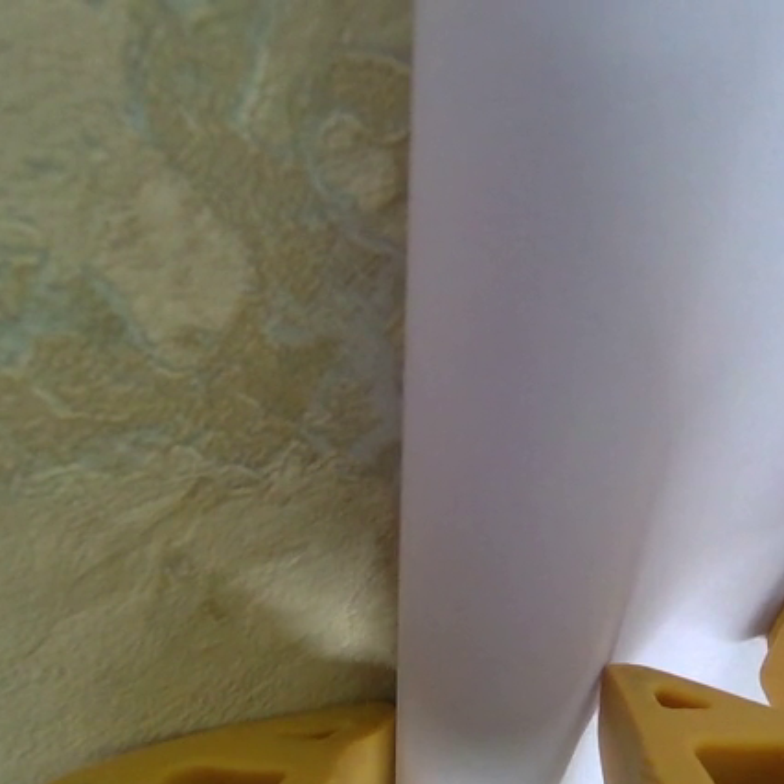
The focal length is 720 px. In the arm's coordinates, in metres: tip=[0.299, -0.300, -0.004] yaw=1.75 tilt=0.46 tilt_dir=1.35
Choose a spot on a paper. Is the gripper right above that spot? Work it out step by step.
Paper: at (726, 240)
Where the gripper would land: (480, 698)
Offset right in the picture ≈ 0.025 m
Offset up in the picture ≈ 0.059 m
Picture right, in the arm's axes = (cos(yaw), sin(yaw)) = (cos(1.75), sin(1.75)) = (-0.178, 0.984)
Picture up, in the arm's axes = (-sin(yaw), cos(yaw)) = (-0.984, -0.178)
Move = offset right × picture right + offset up × picture up = 0.025 × (-0.178, 0.984) + 0.059 × (-0.984, -0.178) = (-0.063, 0.014) m
New position = tip + move = (0.299, -0.300) + (-0.063, 0.014) = (0.236, -0.286) m
Distance to move = √((-0.063)² + 0.014²) = 0.065 m
Lined up (within 0.02 m)? 0.065 ≥ 0.02, so no
